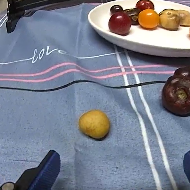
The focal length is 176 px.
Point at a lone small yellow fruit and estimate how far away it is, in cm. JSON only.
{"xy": [93, 123], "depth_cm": 14.9}
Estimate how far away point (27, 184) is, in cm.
7.1
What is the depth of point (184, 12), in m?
0.31
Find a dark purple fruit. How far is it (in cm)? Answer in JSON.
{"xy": [180, 99], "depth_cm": 17.0}
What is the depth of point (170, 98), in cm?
17.3
